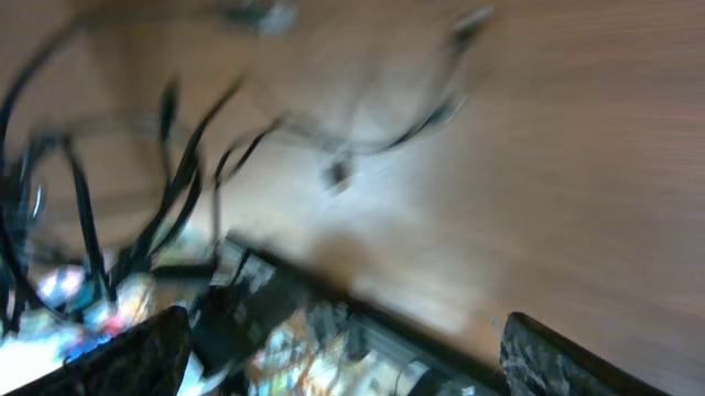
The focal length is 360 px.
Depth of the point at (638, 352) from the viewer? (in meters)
0.235m

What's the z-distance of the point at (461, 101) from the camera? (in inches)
9.4in

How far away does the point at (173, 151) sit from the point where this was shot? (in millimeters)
667mm

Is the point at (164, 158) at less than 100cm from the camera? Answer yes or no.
yes

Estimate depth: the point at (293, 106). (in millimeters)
362mm

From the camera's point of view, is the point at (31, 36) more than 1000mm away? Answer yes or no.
no

